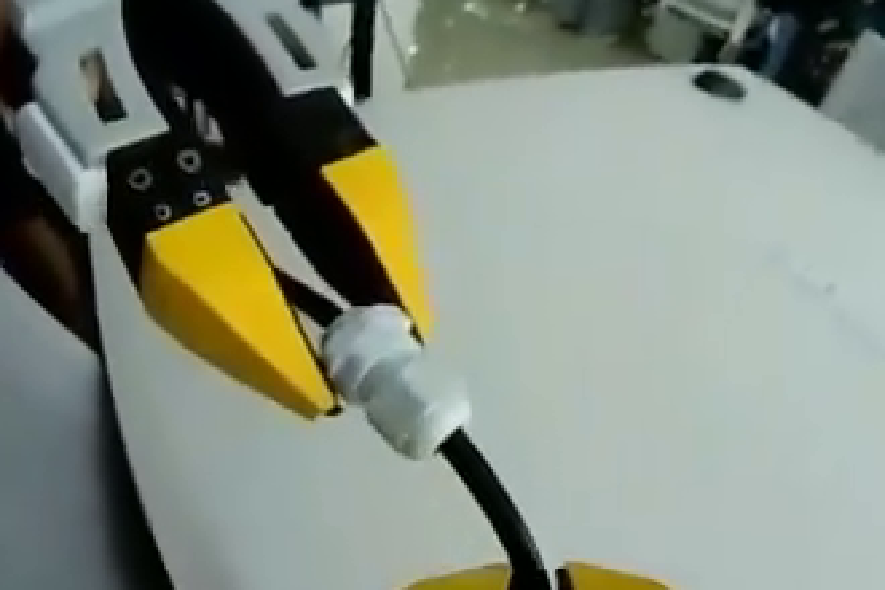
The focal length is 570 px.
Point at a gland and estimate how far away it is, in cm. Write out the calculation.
Position in the image: (390, 379)
Opposite edges: (357, 409), (426, 353)
Size in the image = sqrt((426 - 357)^2 + (409 - 353)^2) = 89 px
True size: about 1.7 cm
Depth = focal length * true size / size in the image = 570 * 1.7 / 89 = 10.9 cm
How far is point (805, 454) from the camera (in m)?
0.358
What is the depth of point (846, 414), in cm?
39.2
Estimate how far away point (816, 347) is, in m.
0.446
